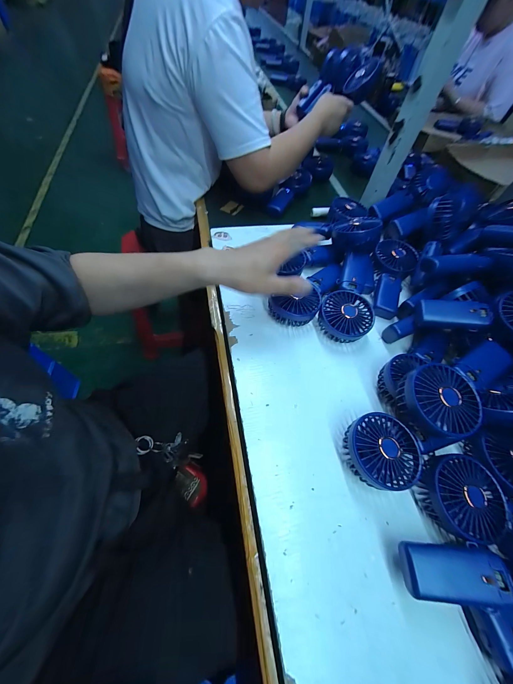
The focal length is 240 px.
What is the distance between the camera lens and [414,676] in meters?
0.23

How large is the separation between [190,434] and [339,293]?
415 mm

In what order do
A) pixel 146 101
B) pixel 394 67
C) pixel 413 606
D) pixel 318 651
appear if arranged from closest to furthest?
pixel 318 651, pixel 413 606, pixel 146 101, pixel 394 67

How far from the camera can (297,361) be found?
0.39 meters

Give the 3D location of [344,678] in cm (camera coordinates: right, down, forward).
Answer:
(8.2, 31.3, 22.7)

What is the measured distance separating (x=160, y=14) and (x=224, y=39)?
108mm

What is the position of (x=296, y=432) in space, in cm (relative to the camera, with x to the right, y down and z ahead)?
(5.5, 12.5, 33.6)

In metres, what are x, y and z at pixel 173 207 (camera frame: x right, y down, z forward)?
(-0.220, -0.355, 0.645)

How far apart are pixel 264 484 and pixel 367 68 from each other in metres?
0.94

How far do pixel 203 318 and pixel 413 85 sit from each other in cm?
113.0

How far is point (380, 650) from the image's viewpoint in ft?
0.78

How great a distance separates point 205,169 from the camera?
608 mm

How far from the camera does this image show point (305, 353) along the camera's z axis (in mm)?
401

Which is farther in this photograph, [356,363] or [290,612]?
[356,363]

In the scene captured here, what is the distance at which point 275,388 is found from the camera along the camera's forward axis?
367mm

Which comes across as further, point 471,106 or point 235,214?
point 471,106

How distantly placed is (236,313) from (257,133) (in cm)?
39.5

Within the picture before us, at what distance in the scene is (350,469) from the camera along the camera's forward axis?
31.8cm

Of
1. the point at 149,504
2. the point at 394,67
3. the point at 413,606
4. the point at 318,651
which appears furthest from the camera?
the point at 394,67

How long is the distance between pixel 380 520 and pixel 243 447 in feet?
0.60

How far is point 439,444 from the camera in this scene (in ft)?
1.06

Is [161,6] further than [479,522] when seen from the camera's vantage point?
Yes

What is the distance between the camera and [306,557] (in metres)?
0.27
